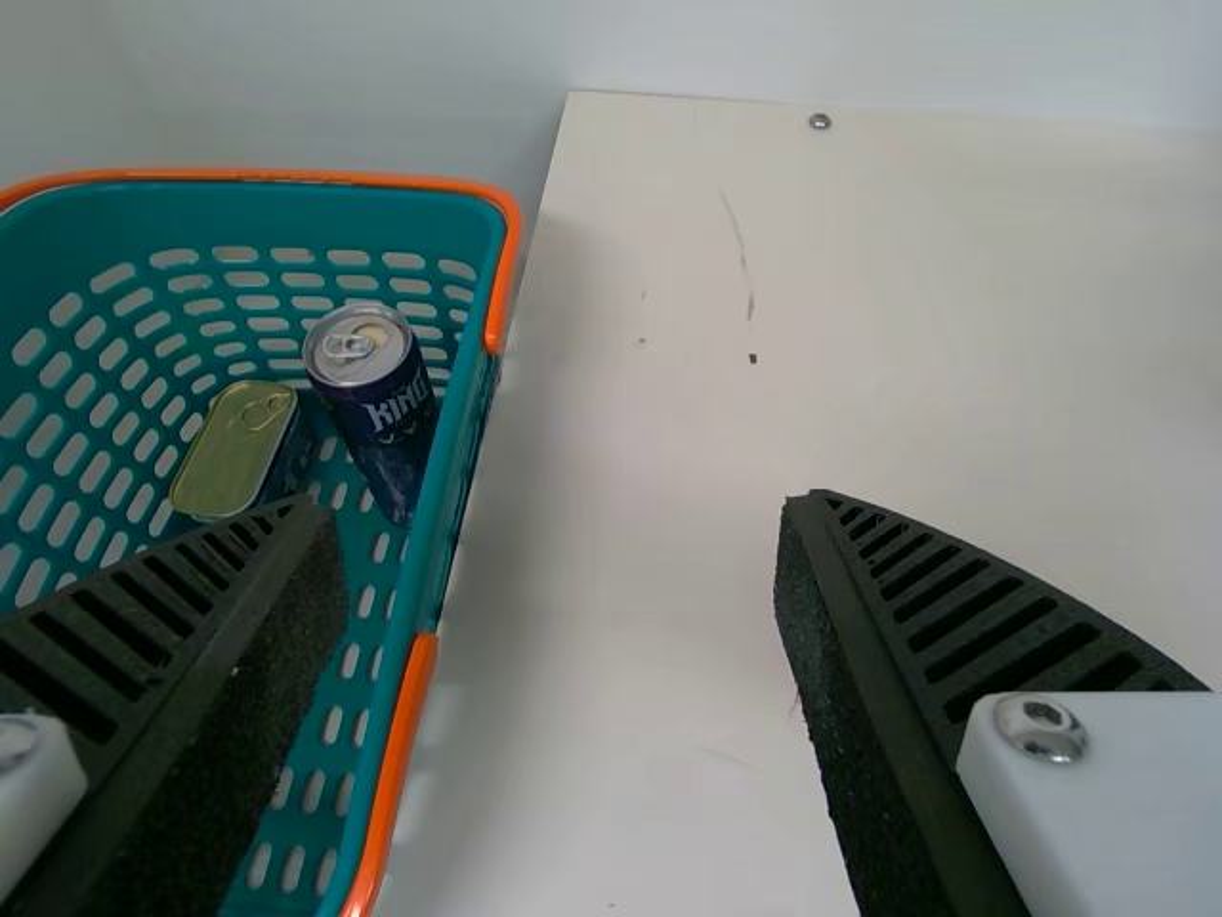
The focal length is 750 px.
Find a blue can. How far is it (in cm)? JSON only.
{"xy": [373, 411], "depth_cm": 37.4}
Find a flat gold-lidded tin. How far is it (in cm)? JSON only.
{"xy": [239, 449], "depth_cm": 46.9}
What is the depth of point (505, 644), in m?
0.306
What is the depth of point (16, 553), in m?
0.370
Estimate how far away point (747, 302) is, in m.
0.406
